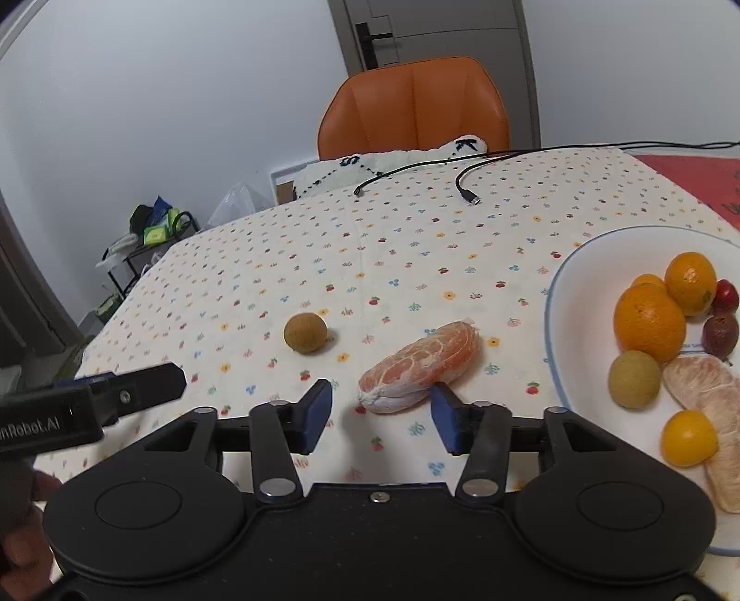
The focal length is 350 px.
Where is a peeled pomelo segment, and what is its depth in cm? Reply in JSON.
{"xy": [423, 365], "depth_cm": 15.0}
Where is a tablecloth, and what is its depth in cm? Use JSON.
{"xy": [324, 259], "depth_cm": 30.8}
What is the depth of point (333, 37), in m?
1.182
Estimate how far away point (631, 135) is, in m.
0.807
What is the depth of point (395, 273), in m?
0.263
